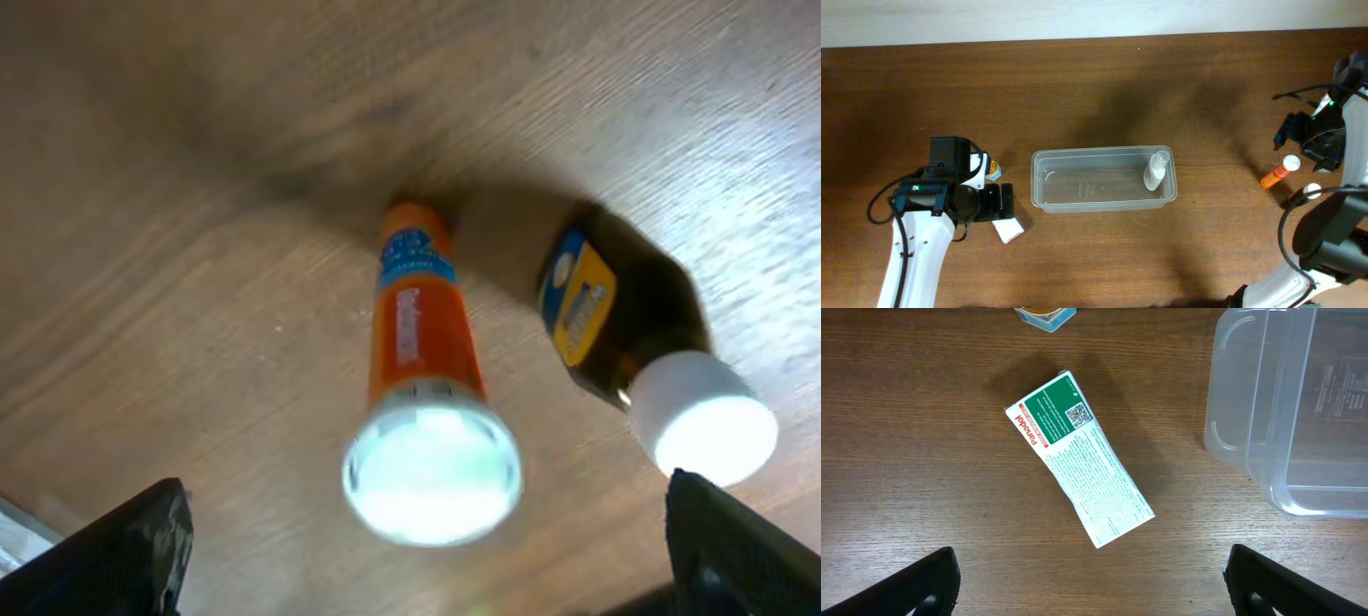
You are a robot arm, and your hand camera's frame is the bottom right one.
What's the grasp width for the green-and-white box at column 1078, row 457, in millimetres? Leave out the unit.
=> 44
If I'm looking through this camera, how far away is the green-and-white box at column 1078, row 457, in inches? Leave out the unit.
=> 7.5
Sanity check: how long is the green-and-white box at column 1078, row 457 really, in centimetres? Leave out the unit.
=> 11.9
